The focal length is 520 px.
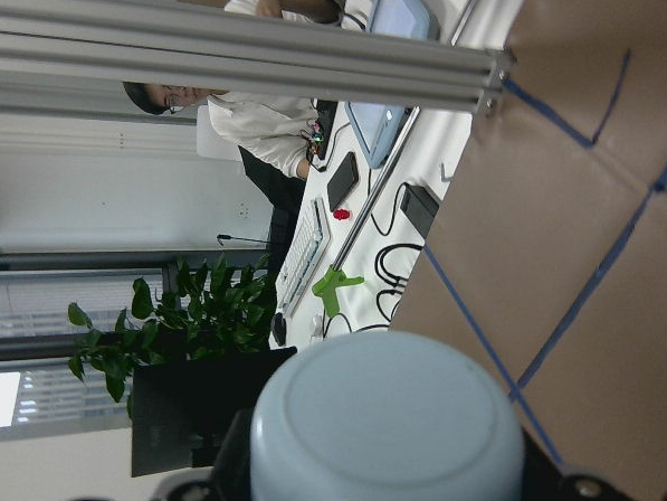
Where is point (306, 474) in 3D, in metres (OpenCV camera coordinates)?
(-0.005, 0.042, 0.097)

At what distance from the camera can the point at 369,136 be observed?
984mm

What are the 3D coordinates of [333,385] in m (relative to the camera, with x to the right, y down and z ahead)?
(0.000, 0.030, 0.115)

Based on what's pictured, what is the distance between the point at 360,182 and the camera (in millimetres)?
1089

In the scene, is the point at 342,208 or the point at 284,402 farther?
the point at 342,208

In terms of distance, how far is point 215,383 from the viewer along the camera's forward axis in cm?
104.2

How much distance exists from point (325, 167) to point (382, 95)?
76.9 centimetres

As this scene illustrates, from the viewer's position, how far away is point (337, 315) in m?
1.22

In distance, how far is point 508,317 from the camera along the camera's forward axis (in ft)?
1.84

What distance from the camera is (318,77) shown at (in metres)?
0.48

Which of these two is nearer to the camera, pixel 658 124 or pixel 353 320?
pixel 658 124

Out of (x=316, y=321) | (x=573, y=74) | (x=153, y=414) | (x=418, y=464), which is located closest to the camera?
(x=418, y=464)

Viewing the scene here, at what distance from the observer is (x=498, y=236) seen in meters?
0.57

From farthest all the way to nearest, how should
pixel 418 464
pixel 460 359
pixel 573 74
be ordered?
pixel 573 74
pixel 460 359
pixel 418 464

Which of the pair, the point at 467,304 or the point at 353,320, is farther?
the point at 353,320

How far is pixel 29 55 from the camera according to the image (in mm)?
400

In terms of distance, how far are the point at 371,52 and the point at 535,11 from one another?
175mm

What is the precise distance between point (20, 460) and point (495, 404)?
2.88 meters

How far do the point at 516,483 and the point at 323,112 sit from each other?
120.6cm

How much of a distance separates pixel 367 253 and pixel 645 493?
686 mm

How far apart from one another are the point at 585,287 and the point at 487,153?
196mm

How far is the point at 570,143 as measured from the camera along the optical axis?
47.8 centimetres

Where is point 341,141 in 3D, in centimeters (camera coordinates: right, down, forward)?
(1.8, -24.8, 117.9)
